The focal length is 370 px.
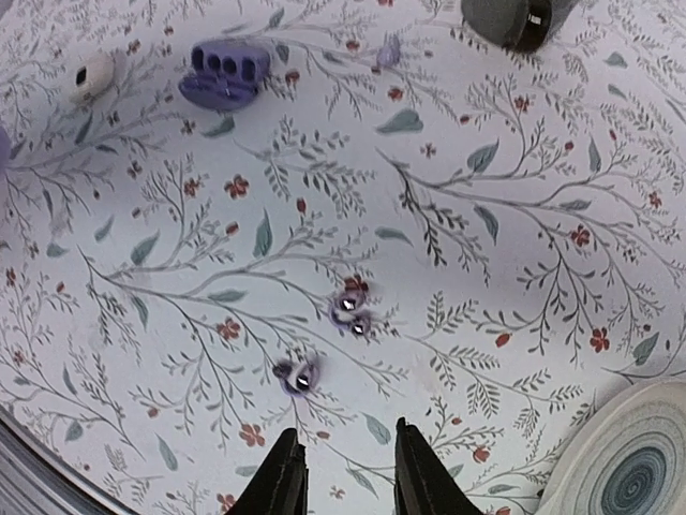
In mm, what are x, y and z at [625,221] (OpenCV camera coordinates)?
(213, -25, 220)

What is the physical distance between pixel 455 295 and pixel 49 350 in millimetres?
328

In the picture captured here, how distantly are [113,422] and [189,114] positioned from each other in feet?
0.814

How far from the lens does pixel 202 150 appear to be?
24.7 cm

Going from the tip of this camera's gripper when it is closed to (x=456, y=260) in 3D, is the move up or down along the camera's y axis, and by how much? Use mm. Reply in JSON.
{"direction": "up", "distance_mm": 49}

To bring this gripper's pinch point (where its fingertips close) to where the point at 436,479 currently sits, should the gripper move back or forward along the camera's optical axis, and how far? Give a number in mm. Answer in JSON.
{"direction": "back", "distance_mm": 26}

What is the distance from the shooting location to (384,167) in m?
0.236

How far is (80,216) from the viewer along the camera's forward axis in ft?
0.814

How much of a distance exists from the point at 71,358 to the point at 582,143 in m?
0.441

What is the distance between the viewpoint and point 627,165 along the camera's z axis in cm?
22.5

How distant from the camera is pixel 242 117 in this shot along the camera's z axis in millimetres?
248

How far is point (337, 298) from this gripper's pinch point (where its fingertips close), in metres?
0.136

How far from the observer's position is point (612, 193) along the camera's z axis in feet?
0.733

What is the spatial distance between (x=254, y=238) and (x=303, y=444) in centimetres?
14.0

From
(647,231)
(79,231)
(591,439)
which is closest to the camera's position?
(591,439)

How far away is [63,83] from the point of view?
0.271 metres

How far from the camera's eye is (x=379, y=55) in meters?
0.248

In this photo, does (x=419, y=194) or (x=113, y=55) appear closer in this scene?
(x=419, y=194)

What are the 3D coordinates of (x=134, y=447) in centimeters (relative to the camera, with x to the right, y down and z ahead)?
(-16.1, 14.8, 22.2)

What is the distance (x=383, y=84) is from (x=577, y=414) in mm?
276

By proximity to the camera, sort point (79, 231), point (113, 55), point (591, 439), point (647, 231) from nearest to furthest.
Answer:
point (591, 439), point (647, 231), point (79, 231), point (113, 55)

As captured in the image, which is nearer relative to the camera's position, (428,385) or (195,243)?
(428,385)

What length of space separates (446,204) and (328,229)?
78 mm

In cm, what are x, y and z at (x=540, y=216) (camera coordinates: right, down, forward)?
(13.4, -2.7, 22.5)

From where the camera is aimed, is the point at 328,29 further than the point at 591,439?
Yes

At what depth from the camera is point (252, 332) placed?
22.8 centimetres

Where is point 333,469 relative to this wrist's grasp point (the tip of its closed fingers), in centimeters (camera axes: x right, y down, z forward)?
(-0.9, 8.9, 12.0)
